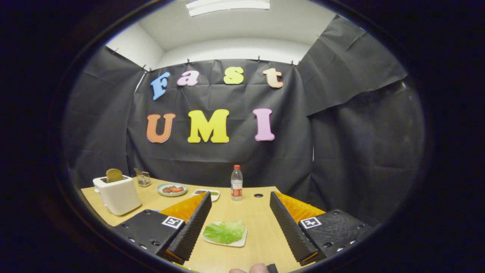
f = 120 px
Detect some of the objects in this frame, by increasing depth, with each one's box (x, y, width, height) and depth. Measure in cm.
- plastic water bottle: [231, 165, 12, 36], 59.4 cm
- colorful foam letter: [146, 113, 29, 30], 92.0 cm
- colorful foam letter: [150, 72, 20, 28], 95.8 cm
- colorful foam letter: [253, 108, 22, 33], 100.4 cm
- colorful foam letter: [188, 109, 41, 34], 100.9 cm
- colorful foam letter: [177, 71, 23, 15], 101.2 cm
- colorful foam letter: [223, 67, 21, 17], 104.6 cm
- colorful foam letter: [263, 68, 21, 20], 104.8 cm

